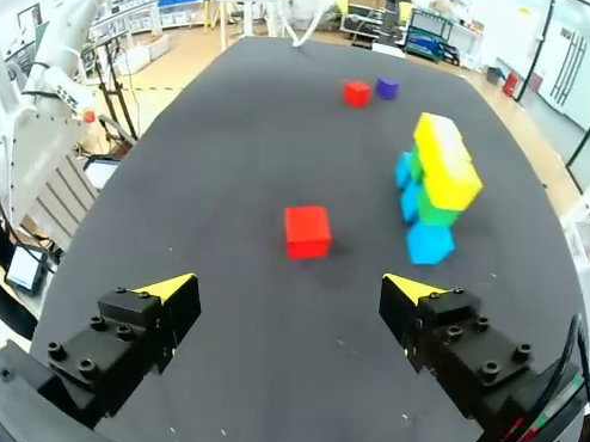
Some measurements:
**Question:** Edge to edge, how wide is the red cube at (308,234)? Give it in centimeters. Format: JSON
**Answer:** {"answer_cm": 3.3}

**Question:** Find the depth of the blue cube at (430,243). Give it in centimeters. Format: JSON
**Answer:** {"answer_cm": 18.5}

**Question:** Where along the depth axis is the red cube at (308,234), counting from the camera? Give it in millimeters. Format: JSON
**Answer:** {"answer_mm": 183}

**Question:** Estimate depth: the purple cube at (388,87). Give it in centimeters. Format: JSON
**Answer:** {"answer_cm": 38.9}

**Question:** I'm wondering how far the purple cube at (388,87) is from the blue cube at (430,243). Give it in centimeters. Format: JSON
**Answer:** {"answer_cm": 30.3}

